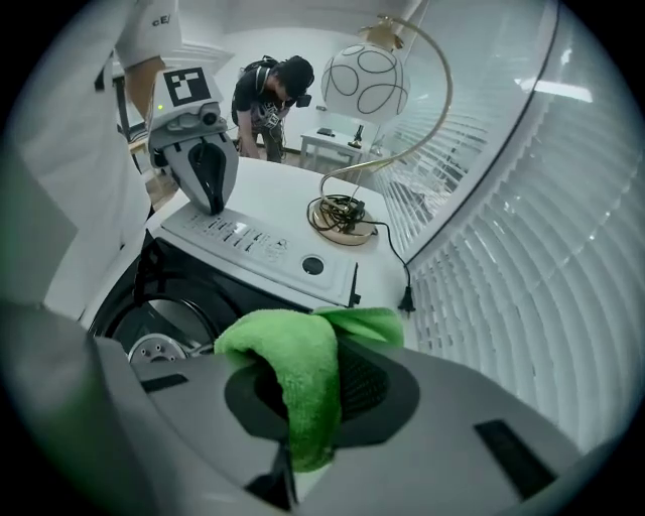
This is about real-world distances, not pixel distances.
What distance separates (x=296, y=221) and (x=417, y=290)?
0.30 metres

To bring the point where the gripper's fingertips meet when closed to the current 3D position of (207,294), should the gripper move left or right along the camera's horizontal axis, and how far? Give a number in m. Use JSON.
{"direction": "left", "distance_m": 0.098}

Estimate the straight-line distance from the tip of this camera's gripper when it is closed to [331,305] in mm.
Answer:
36

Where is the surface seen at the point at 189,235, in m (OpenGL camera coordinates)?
(-0.157, 0.026, -0.143)

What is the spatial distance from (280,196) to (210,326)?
0.36 metres

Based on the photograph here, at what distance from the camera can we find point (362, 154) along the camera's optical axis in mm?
1223

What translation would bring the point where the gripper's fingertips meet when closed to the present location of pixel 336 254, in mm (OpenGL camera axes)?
(21, 57, -75)

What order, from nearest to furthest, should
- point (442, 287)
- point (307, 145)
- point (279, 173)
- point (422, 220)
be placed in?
point (442, 287) < point (422, 220) < point (279, 173) < point (307, 145)

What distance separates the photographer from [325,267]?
164 millimetres

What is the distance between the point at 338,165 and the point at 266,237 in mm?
2954

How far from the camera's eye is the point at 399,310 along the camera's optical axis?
0.812ft

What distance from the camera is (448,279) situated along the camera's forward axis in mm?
221

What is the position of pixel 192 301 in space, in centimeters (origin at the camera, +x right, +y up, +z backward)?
(-11.4, -3.8, -10.5)

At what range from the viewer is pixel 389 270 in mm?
303

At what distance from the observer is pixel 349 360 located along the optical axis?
8.1cm

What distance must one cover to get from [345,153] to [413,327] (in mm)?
1510

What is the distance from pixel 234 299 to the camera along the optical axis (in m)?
0.12

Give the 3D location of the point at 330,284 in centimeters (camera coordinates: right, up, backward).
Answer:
(0.6, -2.8, -15.3)

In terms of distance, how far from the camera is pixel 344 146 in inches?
47.76

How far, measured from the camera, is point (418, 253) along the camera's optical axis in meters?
0.29

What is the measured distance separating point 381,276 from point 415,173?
377 millimetres

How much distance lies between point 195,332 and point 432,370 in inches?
6.13

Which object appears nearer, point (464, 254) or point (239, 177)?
point (464, 254)

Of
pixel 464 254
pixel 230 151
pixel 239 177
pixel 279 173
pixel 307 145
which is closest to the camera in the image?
pixel 230 151

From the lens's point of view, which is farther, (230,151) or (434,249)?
(434,249)

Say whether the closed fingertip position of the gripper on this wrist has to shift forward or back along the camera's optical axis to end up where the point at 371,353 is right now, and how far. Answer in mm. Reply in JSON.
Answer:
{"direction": "back", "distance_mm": 34}

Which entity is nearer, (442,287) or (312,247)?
(312,247)
